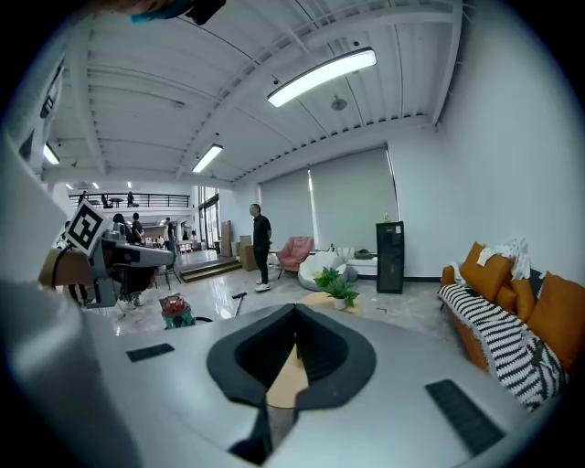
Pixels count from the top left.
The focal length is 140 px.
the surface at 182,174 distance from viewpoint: 2.963 meters
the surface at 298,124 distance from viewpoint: 2.084 meters
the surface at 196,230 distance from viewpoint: 5.047 meters
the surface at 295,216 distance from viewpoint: 3.442 meters
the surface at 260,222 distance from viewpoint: 2.347 meters
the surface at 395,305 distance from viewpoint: 1.442 meters
